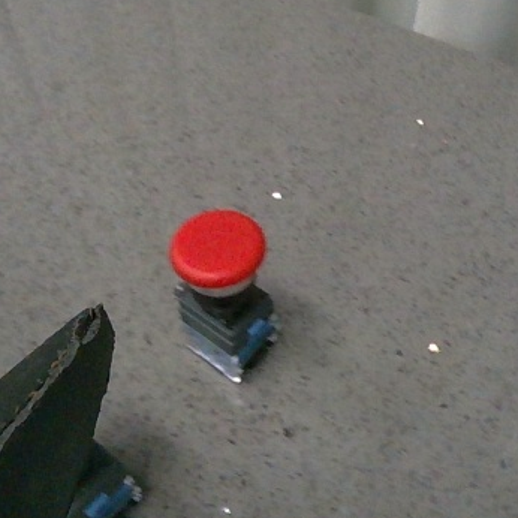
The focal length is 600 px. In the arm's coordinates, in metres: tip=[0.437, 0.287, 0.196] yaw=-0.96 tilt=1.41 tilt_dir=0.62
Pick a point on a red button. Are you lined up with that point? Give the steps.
Red button: pixel (216, 250)
Spot straight below the gripper: below the picture
Offset right in the picture ~ -0.037 m
Offset up in the picture ~ 0.097 m
Picture right, in the arm's axes = (cos(yaw), sin(yaw)) = (cos(-0.96), sin(-0.96)) = (0.574, -0.819)
Picture up, in the arm's axes = (-sin(yaw), cos(yaw)) = (0.819, 0.574)
Move = offset right * picture right + offset up * picture up = -0.037 * (0.574, -0.819) + 0.097 * (0.819, 0.574) = (0.058, 0.086) m
Target = tip + move = (0.437, 0.287) + (0.058, 0.086) = (0.495, 0.373) m
Length of the move = sqrt(0.058**2 + 0.086**2) = 0.104 m
Lined up (within 0.02 m)? 0.104 >= 0.02, so no
